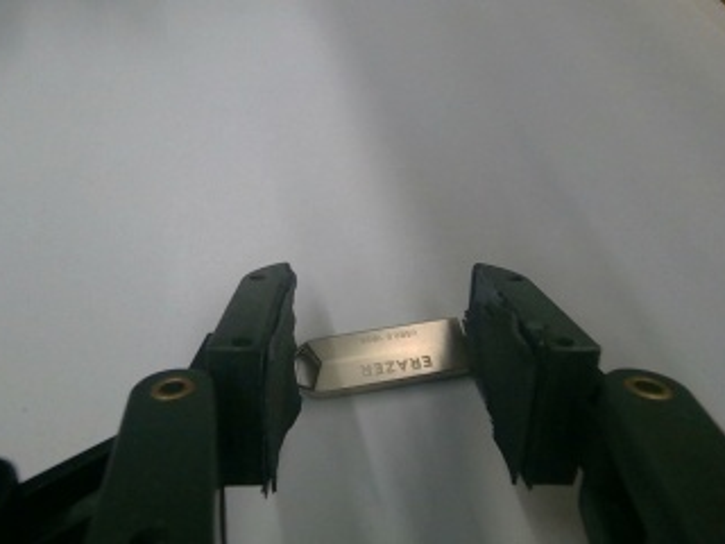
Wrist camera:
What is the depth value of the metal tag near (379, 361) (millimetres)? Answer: 107
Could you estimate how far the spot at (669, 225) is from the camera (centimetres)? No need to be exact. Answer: 13
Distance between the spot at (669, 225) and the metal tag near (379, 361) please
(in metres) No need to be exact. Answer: 0.09
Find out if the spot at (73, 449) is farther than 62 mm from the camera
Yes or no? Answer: Yes
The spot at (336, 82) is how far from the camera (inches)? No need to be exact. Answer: 6
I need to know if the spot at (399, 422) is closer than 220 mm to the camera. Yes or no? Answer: Yes
